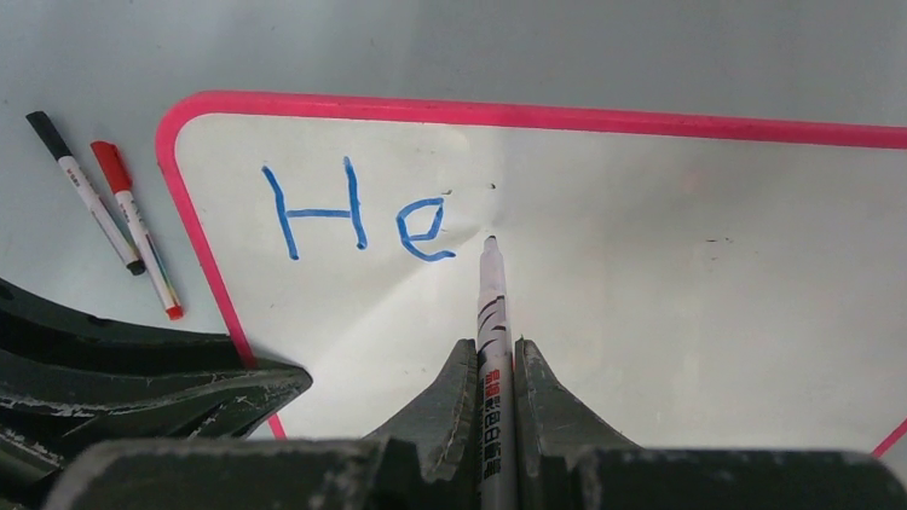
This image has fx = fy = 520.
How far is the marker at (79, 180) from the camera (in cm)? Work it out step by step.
True size ≈ 14.3 cm
Edges: (34, 113), (141, 272)
Size in pixels = √((141 - 34)² + (272 - 113)²) = 192 px
Distance from the camera = focal length × true size / size in pixels = 520 × 14.3 / 192 = 38.7 cm
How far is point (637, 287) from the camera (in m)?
0.216
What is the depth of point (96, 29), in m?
0.395
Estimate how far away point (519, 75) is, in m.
0.403
